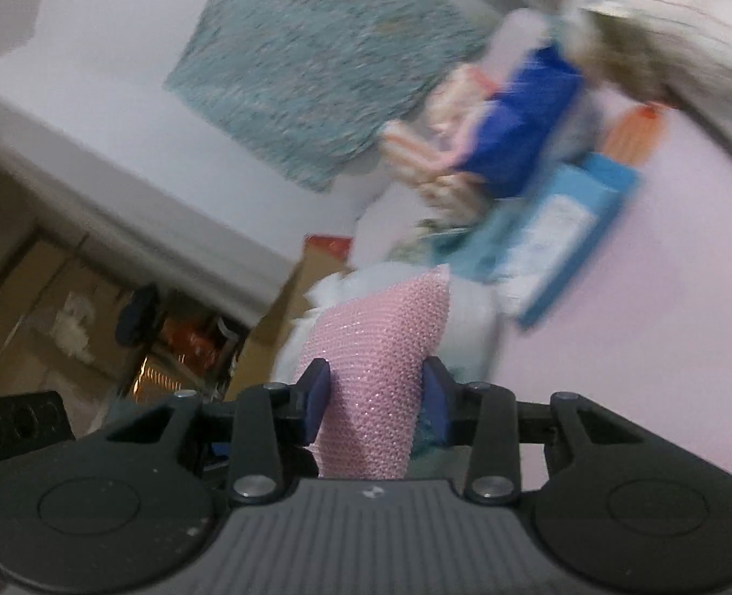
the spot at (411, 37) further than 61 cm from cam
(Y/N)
Y.
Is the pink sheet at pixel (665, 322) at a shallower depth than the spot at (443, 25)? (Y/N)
Y.
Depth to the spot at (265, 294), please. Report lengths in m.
It's about 1.820 m away.
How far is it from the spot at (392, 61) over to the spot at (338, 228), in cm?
approx 90.8 cm
